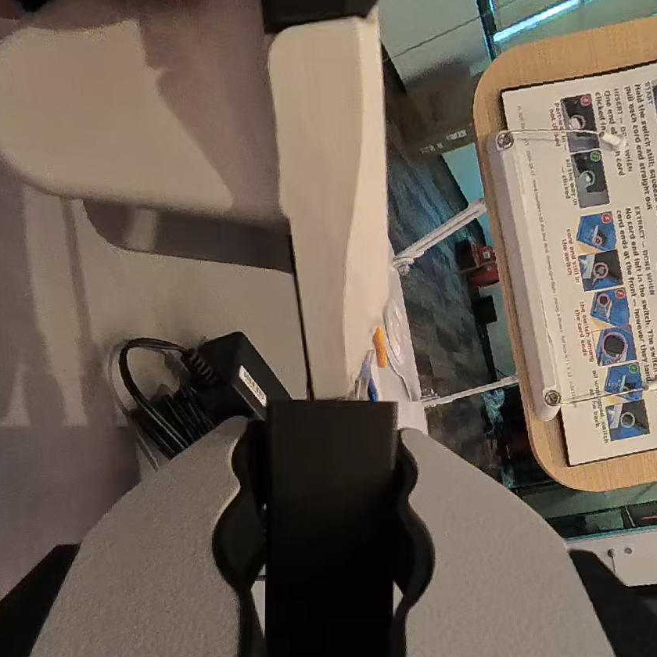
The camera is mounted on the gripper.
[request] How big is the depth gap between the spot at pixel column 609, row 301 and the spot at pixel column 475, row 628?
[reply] 16.7 inches
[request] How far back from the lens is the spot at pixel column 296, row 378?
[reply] 15.6 inches
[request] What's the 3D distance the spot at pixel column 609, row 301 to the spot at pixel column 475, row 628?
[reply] 18.4 inches
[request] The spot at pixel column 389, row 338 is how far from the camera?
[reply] 23.2 inches
